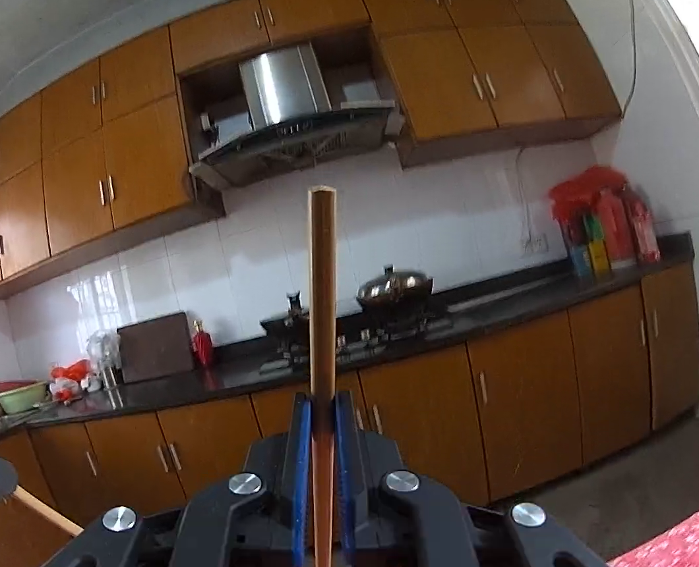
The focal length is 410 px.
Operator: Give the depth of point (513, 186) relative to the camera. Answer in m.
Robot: About 1.947 meters
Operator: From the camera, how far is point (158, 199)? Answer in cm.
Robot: About 157.5 centimeters
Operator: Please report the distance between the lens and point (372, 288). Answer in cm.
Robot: About 160.6 centimeters
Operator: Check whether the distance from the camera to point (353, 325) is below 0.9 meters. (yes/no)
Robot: No
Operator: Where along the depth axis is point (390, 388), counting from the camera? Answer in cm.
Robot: About 135.6 centimeters
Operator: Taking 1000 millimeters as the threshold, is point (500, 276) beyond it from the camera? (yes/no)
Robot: Yes
